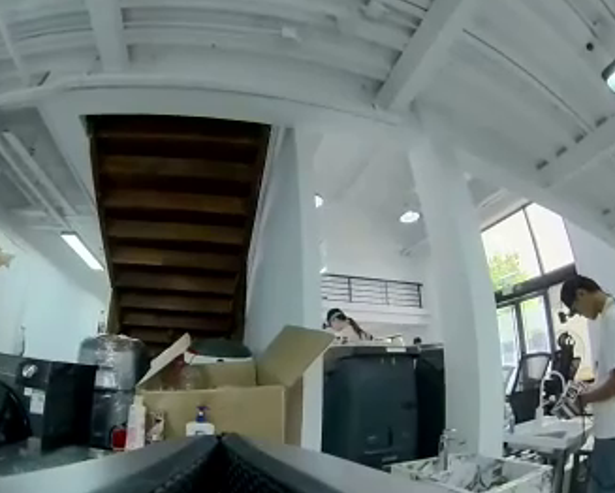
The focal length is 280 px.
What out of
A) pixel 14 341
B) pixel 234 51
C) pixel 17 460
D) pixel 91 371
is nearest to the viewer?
pixel 17 460

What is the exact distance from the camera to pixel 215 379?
131.9 cm

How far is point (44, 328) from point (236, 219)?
3.009 m

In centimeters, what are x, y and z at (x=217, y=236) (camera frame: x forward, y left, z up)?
(230.2, 74.1, 10.0)

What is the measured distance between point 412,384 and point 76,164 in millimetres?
2788

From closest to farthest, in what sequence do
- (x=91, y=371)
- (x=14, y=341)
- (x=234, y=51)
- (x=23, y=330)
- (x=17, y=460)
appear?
(x=17, y=460) < (x=91, y=371) < (x=234, y=51) < (x=14, y=341) < (x=23, y=330)

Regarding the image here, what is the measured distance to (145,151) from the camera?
1.860m

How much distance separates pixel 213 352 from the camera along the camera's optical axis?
173.2 cm

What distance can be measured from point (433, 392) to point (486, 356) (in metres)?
0.449

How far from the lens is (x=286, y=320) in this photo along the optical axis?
1579 mm

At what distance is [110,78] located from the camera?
1.261 metres

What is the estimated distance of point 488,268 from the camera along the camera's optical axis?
5.291ft

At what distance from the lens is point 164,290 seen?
2.526m

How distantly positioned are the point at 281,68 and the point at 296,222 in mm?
975

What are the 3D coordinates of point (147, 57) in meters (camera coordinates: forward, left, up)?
(1.449, 0.884, 1.215)

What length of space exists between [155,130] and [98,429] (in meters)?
2.094

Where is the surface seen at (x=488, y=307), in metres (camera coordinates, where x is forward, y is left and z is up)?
(1.488, -0.991, -0.291)

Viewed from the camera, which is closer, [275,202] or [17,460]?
[17,460]

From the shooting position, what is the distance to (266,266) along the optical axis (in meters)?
2.248

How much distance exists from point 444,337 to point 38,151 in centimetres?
315.7

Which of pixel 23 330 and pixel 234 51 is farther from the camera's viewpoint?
pixel 23 330

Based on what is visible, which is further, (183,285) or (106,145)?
(183,285)

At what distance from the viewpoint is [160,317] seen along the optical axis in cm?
262.6
